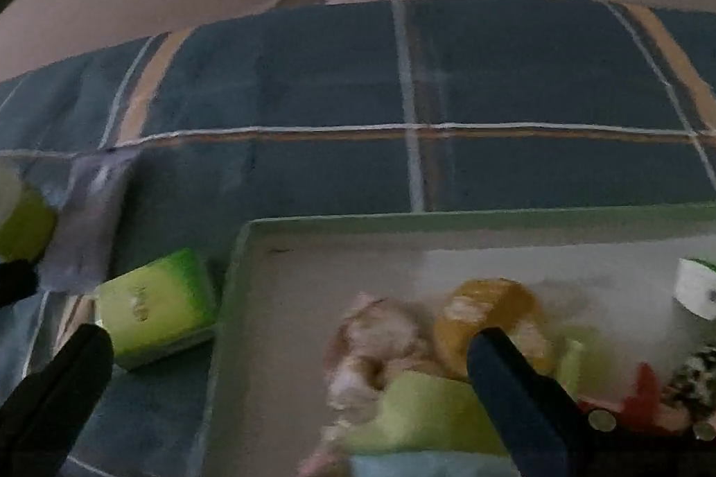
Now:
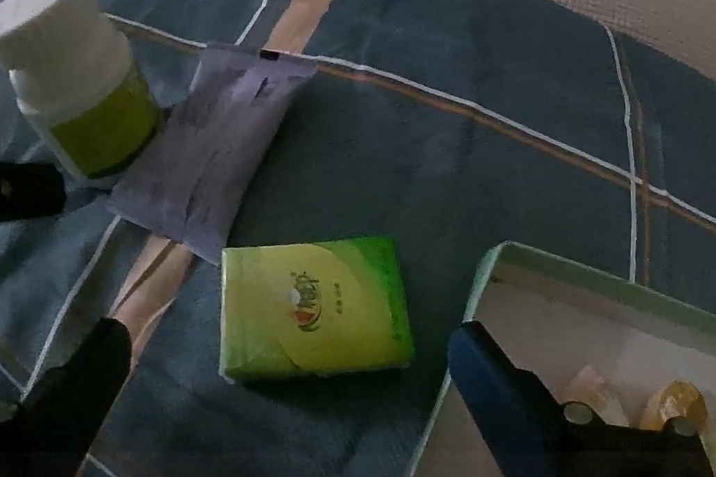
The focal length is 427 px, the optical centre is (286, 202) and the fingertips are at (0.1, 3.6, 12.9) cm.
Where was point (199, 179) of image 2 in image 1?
[80, 250]
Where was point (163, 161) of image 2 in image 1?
[61, 245]
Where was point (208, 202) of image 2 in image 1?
[89, 263]
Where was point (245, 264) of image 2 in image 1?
[107, 292]
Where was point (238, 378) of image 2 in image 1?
[126, 367]
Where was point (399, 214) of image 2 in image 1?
[207, 227]
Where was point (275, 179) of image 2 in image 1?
[130, 231]
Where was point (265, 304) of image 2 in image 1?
[120, 313]
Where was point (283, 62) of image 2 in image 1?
[121, 151]
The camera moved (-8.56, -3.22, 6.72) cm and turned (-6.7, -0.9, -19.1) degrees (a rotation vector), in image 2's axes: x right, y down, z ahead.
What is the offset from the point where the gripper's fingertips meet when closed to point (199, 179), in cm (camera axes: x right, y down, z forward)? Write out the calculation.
In image 1: (80, 250)
Lens distortion: too large to triangulate
Depth by eye ≈ 18.0 cm
Right of the camera = (x − centre x) × depth / focal length = (199 − 286) × 18.0 / 427 = -3.7 cm
Down from the camera = (y − centre y) × depth / focal length = (179 − 202) × 18.0 / 427 = -1.0 cm
From the fingertips = (right, down, depth) − fingertips = (-3.7, -1.0, 18.0) − (0.1, 3.6, 12.9) = (-3.8, -4.6, 5.1) cm
Between the fingers? no
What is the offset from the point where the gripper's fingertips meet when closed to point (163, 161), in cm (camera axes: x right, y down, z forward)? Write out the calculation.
In image 1: (61, 245)
Lens distortion: too large to triangulate
Depth by eye ≈ 18.8 cm
Right of the camera ≈ -5.6 cm
Down from the camera ≈ -1.9 cm
From the fingertips = (right, down, depth) − fingertips = (-5.6, -1.9, 18.8) − (0.1, 3.6, 12.9) = (-5.7, -5.5, 5.9) cm
Between the fingers? no
